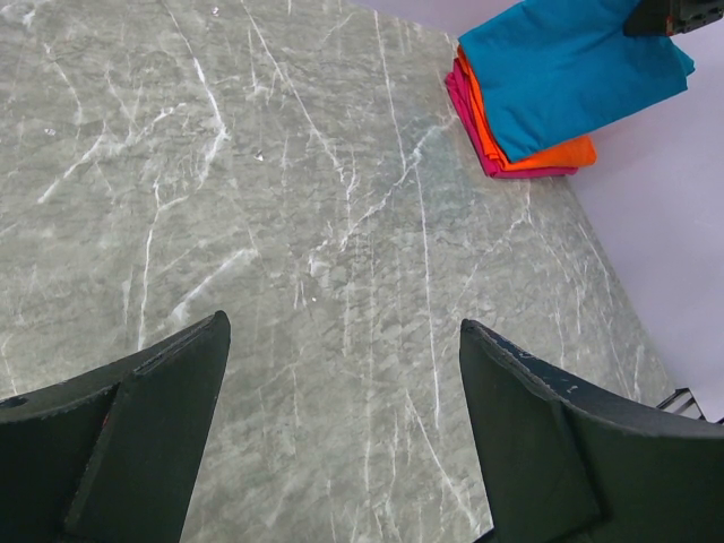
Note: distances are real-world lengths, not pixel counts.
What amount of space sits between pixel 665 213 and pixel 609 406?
30.86 inches

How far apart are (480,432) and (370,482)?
28.7 cm

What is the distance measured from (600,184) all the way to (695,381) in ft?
1.181

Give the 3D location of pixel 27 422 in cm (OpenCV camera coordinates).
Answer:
(-4.6, 2.1, 6.1)

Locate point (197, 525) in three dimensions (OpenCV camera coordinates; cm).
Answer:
(-11.1, 17.1, 29.8)

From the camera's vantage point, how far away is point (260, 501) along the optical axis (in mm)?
325

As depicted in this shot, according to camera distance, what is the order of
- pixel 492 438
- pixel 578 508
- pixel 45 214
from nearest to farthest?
pixel 578 508
pixel 492 438
pixel 45 214

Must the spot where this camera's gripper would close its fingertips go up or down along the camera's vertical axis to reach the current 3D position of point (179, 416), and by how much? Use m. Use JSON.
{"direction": "down", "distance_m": 0.018}

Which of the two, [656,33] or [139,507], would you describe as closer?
[139,507]

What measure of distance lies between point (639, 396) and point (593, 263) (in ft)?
0.713

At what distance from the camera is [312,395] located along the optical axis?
0.379m

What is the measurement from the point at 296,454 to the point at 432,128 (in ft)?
1.581

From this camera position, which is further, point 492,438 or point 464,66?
point 464,66

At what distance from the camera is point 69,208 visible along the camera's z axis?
0.337 meters

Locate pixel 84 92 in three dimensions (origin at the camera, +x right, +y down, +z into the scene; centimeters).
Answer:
(-24.0, -15.9, 38.1)

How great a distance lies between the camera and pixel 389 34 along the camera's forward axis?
0.682m

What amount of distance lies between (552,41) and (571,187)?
0.976ft

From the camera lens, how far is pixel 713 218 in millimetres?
662

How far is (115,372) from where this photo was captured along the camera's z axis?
9.4 cm

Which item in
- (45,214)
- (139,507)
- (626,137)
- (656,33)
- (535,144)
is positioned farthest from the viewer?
(626,137)

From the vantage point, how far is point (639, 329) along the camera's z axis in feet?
2.372

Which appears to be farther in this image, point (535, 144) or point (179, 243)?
point (535, 144)

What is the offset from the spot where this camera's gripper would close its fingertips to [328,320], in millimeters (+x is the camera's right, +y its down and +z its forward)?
(-24, 26, 268)

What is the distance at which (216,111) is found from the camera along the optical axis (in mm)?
447

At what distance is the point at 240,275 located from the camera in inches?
15.33

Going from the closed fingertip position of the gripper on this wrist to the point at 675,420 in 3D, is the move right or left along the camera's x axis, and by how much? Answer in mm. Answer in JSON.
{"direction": "right", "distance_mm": 56}

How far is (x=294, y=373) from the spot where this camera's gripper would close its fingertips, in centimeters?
24.4
